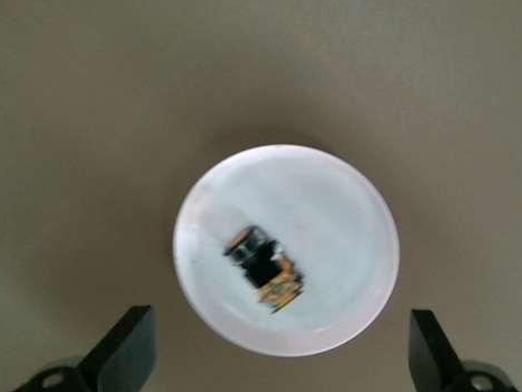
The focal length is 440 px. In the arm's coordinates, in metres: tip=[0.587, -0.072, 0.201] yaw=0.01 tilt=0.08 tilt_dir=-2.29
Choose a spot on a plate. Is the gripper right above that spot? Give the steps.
Plate: pixel (330, 220)
Going straight down, the gripper lands at: (312, 191)
Offset right in the image ≈ 0.015 m
Offset up in the image ≈ -0.025 m
Image right, in the arm's axes = (cos(yaw), sin(yaw)) = (cos(0.01), sin(0.01)) = (1.000, 0.010)
Image up, in the arm's axes = (-sin(yaw), cos(yaw)) = (-0.010, 1.000)
Move = offset right × image right + offset up × image up = 0.015 × (1.000, 0.010) + (-0.025) × (-0.010, 1.000) = (0.015, -0.025) m
Goal = tip + move = (0.587, -0.072) + (0.015, -0.025) = (0.602, -0.097) m
Distance to move = √(0.015² + (-0.025)²) = 0.029 m
Lined up (within 0.02 m)? 0.029 ≥ 0.02, so no
